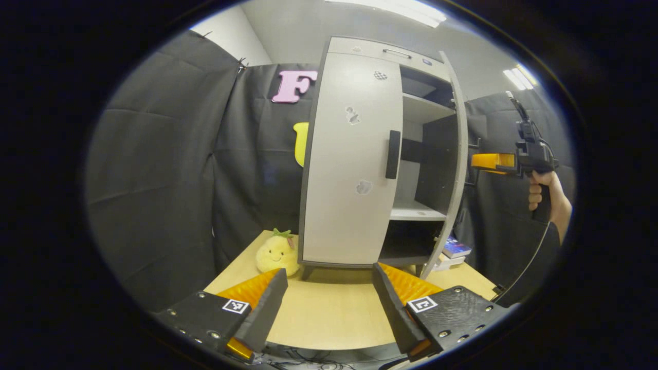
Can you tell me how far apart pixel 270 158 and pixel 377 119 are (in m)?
0.738

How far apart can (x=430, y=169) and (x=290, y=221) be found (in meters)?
0.893

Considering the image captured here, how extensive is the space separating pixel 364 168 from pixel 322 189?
0.139 metres

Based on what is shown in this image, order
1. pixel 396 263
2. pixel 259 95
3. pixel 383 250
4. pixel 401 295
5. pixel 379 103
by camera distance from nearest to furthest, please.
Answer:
pixel 401 295, pixel 379 103, pixel 396 263, pixel 383 250, pixel 259 95

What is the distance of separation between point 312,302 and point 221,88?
1420 millimetres

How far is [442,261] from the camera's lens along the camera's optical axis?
0.551 m

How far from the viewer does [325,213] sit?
48.4 centimetres

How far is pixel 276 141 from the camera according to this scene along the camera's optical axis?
95.7cm

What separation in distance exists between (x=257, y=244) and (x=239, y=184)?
0.443m

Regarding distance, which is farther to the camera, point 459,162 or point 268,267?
point 268,267

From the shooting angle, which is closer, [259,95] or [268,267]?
[268,267]

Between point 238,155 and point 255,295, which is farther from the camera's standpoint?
point 238,155

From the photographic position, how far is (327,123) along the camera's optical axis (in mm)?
438

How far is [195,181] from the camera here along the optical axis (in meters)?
0.697

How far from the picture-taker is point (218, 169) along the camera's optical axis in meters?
0.891

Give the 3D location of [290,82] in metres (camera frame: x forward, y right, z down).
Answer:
(0.938, -0.267, -0.863)

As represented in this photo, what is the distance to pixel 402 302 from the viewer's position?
0.074m

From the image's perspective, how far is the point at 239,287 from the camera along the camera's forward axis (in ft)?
0.299

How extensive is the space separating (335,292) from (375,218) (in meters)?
0.357

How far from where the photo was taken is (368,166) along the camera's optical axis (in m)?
0.456

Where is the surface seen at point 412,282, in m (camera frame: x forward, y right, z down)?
(0.096, 0.067, 0.086)

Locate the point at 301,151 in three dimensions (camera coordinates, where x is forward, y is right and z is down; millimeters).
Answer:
(958, -157, -248)

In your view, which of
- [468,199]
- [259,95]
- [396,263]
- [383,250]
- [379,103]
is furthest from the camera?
[259,95]
